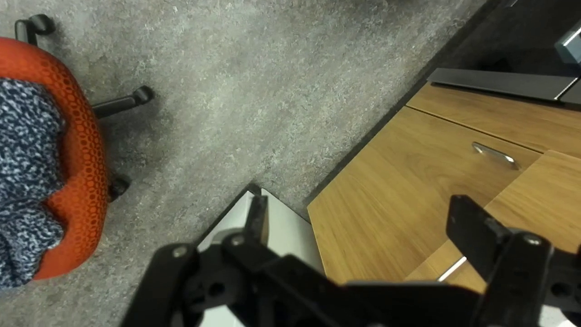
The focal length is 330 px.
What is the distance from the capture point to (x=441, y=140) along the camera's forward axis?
0.771 meters

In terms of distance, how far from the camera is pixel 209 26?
3.479 feet

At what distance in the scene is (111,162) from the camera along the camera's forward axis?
114.7 cm

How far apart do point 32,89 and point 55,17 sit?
615 mm

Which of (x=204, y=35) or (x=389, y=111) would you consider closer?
(x=204, y=35)

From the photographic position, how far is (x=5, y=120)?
1.792ft

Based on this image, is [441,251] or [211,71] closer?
[441,251]

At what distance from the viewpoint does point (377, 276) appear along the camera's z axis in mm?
637

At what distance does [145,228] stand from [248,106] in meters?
0.584

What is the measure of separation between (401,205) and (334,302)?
2.261 feet

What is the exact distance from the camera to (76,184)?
25.97 inches

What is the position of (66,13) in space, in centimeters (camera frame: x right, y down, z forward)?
(-68.9, -45.9, 101.8)

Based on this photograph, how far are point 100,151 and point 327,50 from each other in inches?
29.53

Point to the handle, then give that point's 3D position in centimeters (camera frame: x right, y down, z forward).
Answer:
(451, 269), at (23.1, 15.3, 48.1)

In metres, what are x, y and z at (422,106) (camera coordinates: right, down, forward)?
(0.374, -0.163, 0.953)

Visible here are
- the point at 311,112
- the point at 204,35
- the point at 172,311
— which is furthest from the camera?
the point at 311,112

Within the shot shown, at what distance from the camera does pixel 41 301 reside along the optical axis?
1262mm

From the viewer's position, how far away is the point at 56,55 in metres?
1.047
